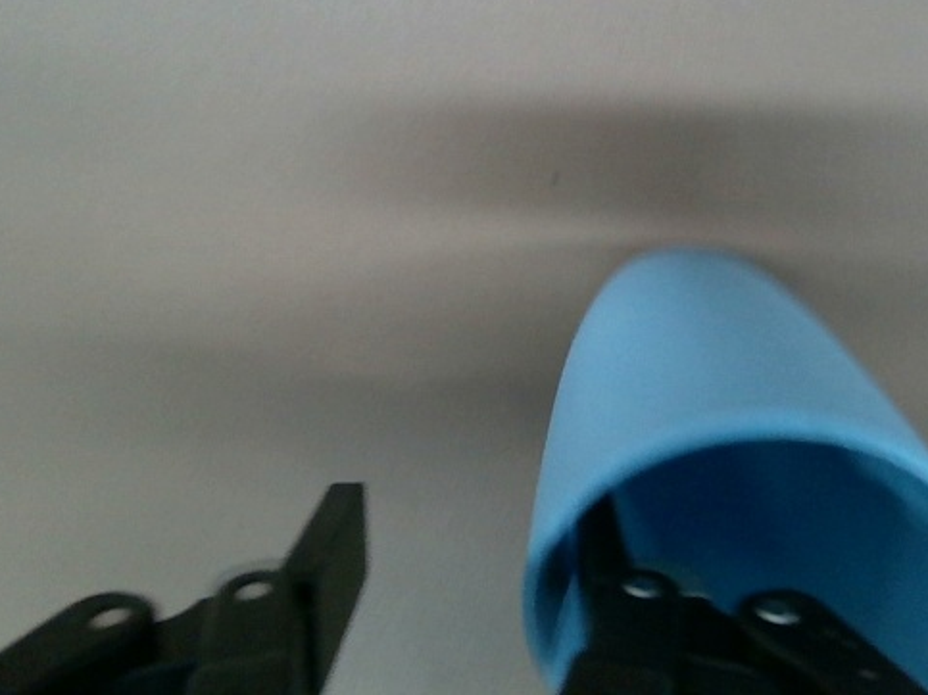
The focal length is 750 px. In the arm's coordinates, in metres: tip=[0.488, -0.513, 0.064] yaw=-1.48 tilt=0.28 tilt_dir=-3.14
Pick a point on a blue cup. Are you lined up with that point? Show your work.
Blue cup: pixel (759, 429)
Spot straight below the gripper: (487, 354)
Gap right in the picture ~ 0.053 m
Gap up in the picture ~ 0.041 m (measured in the arm's xy plane; from this camera angle, the point appears below the landing spot)
Picture right, in the arm's axes = (cos(yaw), sin(yaw)) = (cos(-1.48), sin(-1.48)) = (0.091, -0.996)
Picture up, in the arm's axes = (-sin(yaw), cos(yaw)) = (0.996, 0.091)
Move = gap right * picture right + gap up * picture up = 0.053 * (0.091, -0.996) + 0.041 * (0.996, 0.091) = (0.046, -0.049) m
Goal = tip + move = (0.488, -0.513) + (0.046, -0.049) = (0.534, -0.562) m
Distance to move = sqrt(0.046**2 + (-0.049)**2) = 0.067 m
Lined up (within 0.02 m)? 0.067 >= 0.02, so no
